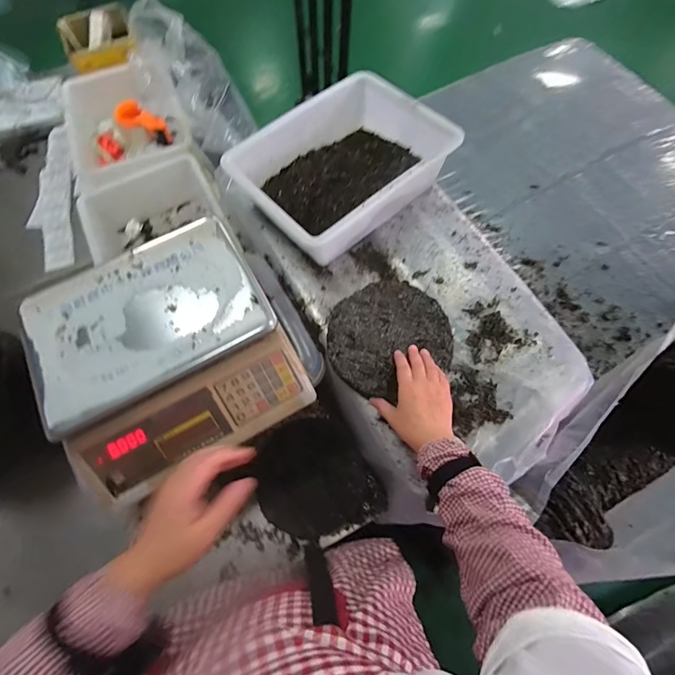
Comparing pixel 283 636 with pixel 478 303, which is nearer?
pixel 283 636

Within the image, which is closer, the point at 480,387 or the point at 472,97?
the point at 480,387

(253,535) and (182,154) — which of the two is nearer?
(253,535)

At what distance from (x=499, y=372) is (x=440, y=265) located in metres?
0.214

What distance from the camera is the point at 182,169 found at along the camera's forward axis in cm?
92.6

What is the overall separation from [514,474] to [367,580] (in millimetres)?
254

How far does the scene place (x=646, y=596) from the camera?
1.086 metres

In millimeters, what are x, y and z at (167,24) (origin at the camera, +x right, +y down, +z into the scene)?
(-516, -947, 1171)

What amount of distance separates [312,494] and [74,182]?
985 mm

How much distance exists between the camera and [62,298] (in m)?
0.566

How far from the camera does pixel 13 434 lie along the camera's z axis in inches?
30.67

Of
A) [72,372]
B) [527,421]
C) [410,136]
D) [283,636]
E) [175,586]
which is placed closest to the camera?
[283,636]

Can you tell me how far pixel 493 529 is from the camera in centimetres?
39.7

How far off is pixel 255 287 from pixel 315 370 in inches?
6.98

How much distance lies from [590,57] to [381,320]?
108.8 cm

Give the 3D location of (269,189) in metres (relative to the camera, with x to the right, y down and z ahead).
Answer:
(-0.135, -0.292, 0.766)

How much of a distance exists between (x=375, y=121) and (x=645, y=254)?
0.617 m

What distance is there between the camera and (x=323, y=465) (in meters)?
0.721

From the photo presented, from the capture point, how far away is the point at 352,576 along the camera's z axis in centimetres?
52.8

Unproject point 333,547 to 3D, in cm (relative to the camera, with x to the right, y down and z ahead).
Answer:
(-0.7, 36.4, 67.7)

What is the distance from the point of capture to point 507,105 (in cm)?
99.0

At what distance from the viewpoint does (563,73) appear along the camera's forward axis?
1050mm

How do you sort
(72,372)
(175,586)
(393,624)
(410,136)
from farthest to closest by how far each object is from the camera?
(410,136) → (175,586) → (72,372) → (393,624)
